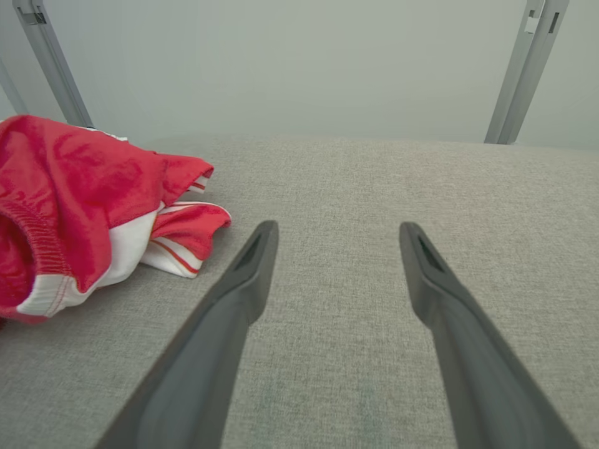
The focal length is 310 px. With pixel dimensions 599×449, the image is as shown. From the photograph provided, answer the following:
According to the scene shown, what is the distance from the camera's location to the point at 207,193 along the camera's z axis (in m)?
0.30

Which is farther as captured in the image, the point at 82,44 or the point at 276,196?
the point at 82,44

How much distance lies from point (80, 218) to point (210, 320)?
16.2 cm

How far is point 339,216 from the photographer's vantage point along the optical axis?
0.26m

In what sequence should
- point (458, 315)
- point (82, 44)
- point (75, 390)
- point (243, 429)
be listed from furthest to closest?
point (82, 44) → point (75, 390) → point (243, 429) → point (458, 315)

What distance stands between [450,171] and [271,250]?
0.27m

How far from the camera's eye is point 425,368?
15.9 cm

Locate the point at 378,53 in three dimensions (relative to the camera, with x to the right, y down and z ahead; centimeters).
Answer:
(15.4, -33.6, 57.4)

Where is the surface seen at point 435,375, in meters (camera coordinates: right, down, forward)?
(0.071, 0.080, 0.156)

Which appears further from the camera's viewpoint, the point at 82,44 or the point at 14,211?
the point at 82,44

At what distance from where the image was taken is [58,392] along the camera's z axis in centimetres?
16.8

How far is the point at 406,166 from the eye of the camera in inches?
12.59

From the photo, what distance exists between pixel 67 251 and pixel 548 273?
30.4 centimetres

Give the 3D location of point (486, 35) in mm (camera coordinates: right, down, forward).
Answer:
(349, -354, 523)

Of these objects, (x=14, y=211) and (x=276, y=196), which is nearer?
(x=14, y=211)

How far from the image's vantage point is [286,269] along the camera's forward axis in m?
0.22

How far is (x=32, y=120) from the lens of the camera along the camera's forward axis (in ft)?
0.74

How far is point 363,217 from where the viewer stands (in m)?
0.25

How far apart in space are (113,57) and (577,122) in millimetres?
1009

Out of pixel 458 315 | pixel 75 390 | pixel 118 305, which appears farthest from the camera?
pixel 118 305

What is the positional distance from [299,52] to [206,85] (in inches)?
8.60

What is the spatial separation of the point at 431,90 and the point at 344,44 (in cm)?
20.0

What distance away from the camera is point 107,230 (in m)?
0.20
